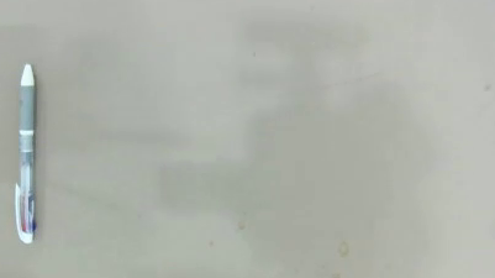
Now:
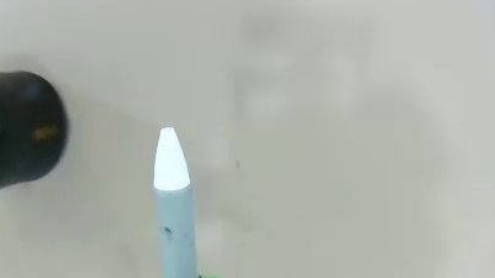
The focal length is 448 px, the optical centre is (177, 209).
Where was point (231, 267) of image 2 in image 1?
[69, 172]
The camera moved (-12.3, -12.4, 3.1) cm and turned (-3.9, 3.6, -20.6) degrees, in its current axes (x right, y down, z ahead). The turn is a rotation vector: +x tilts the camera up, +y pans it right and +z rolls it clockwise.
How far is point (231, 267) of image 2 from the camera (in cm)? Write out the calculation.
In image 1: (69, 172)
Lens distortion: small
Corrected for the turn = (69, 172) rotated by (3.9, -3.6, 20.6) degrees = (64, 99)
Shift in y = 99 - 267 = -168 px
Pixels from centre = 99 - 209 = -110 px
Depth = (focal length * move down - pixels from centre * move ahead) / shift = (448 * (-12.4) - (-110) * 3.1) / (-168) = (-5555.2 - (-341)) / (-168) = -5214.2 / (-168) = 31.0 cm
